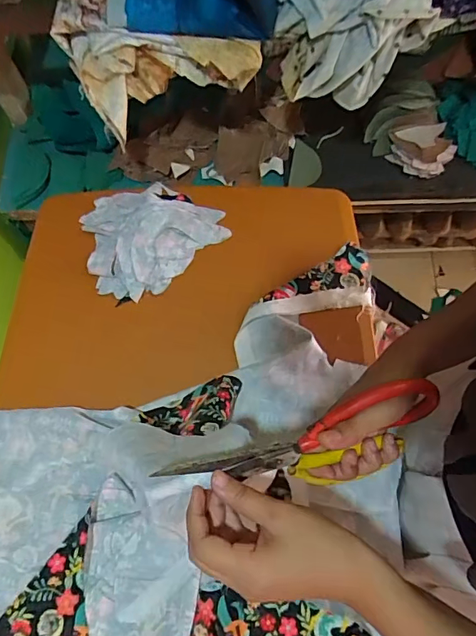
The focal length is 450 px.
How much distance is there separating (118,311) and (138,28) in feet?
1.132

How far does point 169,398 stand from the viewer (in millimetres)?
544

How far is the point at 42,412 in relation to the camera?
0.530 meters

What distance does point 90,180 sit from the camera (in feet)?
2.612

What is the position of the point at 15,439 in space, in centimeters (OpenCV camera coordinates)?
(-25.7, 14.1, 52.5)

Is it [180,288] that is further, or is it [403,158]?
[403,158]

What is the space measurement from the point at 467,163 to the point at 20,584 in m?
0.870

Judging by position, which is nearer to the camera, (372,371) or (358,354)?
(372,371)

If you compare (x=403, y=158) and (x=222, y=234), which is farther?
(x=403, y=158)

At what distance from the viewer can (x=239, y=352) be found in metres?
0.571

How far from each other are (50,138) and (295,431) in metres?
0.681

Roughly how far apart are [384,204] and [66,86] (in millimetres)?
612

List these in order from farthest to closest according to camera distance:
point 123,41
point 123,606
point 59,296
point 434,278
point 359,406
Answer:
1. point 434,278
2. point 59,296
3. point 123,41
4. point 123,606
5. point 359,406

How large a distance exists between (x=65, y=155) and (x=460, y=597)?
0.851m

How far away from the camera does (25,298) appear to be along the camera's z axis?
623 millimetres

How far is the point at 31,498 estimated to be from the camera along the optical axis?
1.705 feet

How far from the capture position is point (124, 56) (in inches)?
21.92

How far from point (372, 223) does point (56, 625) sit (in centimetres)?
85.6

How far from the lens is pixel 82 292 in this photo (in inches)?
24.39

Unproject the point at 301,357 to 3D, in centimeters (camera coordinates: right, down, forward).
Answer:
(7.8, 4.8, 55.3)

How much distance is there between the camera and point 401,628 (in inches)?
10.87

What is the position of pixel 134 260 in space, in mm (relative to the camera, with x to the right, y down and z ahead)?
(-142, -78, 620)

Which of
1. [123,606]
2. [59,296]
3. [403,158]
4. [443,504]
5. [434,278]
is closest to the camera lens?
[443,504]
